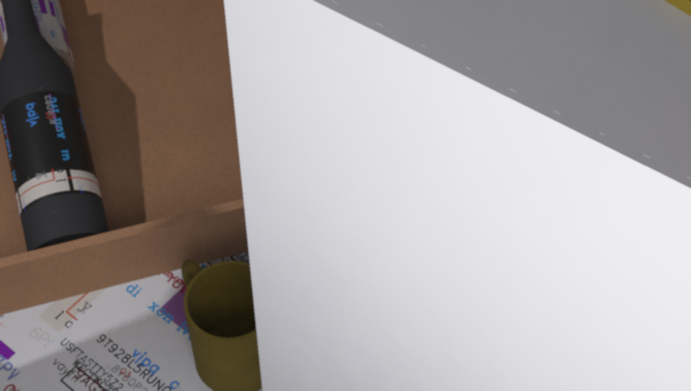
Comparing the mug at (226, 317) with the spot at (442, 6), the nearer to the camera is the spot at (442, 6).
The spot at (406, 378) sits 0.608 metres from the camera.
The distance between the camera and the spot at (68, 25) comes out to 1.278 metres.
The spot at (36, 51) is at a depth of 1.109 metres.
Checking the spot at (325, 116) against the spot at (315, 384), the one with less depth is the spot at (325, 116).
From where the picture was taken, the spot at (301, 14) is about 0.436 metres away.
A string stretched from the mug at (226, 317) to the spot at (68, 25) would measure 0.424 metres.
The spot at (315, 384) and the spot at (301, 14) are 0.309 metres apart.
